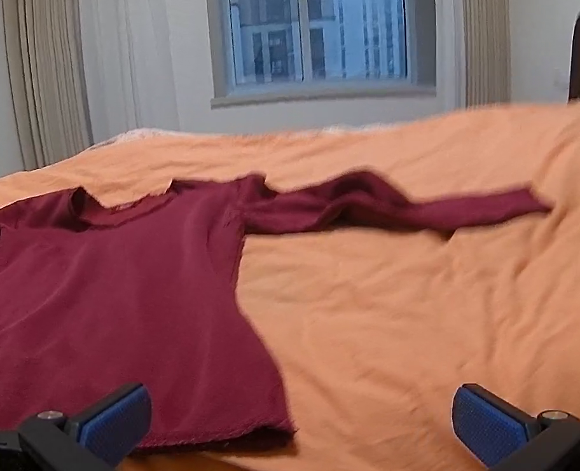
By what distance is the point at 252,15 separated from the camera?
313.0 cm

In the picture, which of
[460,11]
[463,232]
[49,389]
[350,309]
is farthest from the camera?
[460,11]

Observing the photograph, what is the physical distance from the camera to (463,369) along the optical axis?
29.8cm

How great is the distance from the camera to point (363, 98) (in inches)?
113.69

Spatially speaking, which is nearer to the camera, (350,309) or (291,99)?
(350,309)

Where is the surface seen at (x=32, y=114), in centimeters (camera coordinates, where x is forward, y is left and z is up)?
(271.6, 169.6, 83.4)

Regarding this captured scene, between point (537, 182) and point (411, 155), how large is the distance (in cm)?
29.9

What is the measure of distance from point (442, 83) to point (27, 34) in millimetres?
2702

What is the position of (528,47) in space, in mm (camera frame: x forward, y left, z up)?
(2431, -1417, 1170)

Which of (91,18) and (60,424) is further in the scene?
(91,18)

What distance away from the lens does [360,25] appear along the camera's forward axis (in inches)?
128.63

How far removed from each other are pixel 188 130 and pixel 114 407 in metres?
2.97

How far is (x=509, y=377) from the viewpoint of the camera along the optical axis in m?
0.29

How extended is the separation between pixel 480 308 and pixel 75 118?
2.98m

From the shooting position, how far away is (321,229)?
0.55 m

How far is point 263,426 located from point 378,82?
3.15 m

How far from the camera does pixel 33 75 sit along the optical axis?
103.00 inches

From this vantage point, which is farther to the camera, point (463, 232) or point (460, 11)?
point (460, 11)

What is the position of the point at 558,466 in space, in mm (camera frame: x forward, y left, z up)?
(66, -47, -40)

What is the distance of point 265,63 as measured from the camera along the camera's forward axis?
325.1 cm

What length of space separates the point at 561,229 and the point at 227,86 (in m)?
2.81

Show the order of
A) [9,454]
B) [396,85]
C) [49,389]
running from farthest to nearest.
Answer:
1. [396,85]
2. [49,389]
3. [9,454]

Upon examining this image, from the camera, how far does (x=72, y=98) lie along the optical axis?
107.17 inches
